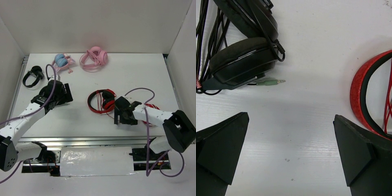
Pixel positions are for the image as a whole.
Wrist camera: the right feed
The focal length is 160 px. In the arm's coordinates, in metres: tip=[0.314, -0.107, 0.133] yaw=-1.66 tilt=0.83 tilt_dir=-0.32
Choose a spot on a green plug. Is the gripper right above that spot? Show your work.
Green plug: at (270, 83)
Where the gripper would land: (275, 103)
Gap right in the picture ≈ -0.009 m
Gap up in the picture ≈ 0.033 m
Picture right, in the arm's axes = (cos(yaw), sin(yaw)) = (cos(-1.66), sin(-1.66)) = (-0.089, -0.996)
Picture up, in the arm's axes = (-sin(yaw), cos(yaw)) = (0.996, -0.089)
Move = gap right × picture right + gap up × picture up = -0.009 × (-0.089, -0.996) + 0.033 × (0.996, -0.089) = (0.034, 0.006) m
Goal = tip + move = (0.314, -0.107) + (0.034, 0.006) = (0.348, -0.101) m
Distance to move = √(0.034² + 0.006²) = 0.035 m
Lined up (within 0.02 m)? 0.035 ≥ 0.02, so no
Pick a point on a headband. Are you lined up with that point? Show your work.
Headband: at (357, 96)
Where the gripper would land: (275, 103)
Gap right in the picture ≈ 0.131 m
Gap up in the picture ≈ 0.014 m
Picture right, in the arm's axes = (cos(yaw), sin(yaw)) = (cos(-1.66), sin(-1.66)) = (-0.089, -0.996)
Picture up, in the arm's axes = (-sin(yaw), cos(yaw)) = (0.996, -0.089)
Move = gap right × picture right + gap up × picture up = 0.131 × (-0.089, -0.996) + 0.014 × (0.996, -0.089) = (0.002, -0.132) m
Goal = tip + move = (0.314, -0.107) + (0.002, -0.132) = (0.316, -0.239) m
Distance to move = √(0.002² + (-0.132)²) = 0.132 m
Lined up (within 0.02 m)? 0.132 ≥ 0.02, so no
